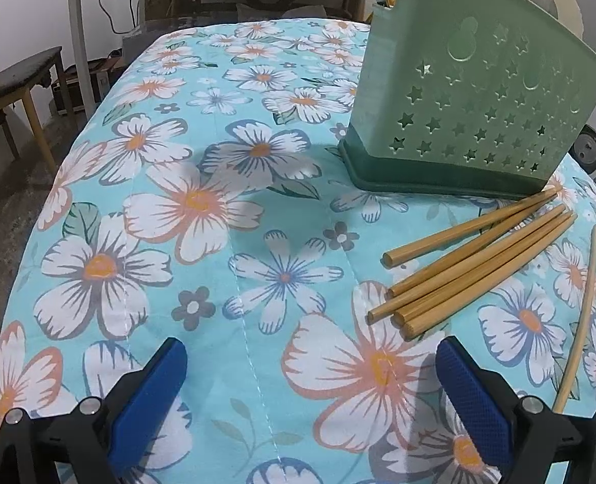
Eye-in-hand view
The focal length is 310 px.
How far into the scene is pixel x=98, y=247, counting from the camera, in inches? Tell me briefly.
The z-distance from the camera to pixel x=98, y=247 is 4.9 inches.

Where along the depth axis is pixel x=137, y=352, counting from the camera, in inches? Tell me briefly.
Along the camera's viewing axis, pixel x=137, y=352 is 4.0 inches out.

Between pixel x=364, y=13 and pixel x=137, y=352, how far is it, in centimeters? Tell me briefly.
The vector from pixel x=137, y=352 to pixel x=364, y=13 has a length of 200.5 centimeters.

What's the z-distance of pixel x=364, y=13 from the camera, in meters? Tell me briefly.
The distance between the lens and pixel x=364, y=13 is 1.463 meters.

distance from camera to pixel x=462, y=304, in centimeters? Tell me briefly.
Measured from the camera, pixel x=462, y=304 is 13.0 centimeters away.

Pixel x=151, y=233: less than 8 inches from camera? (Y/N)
Y

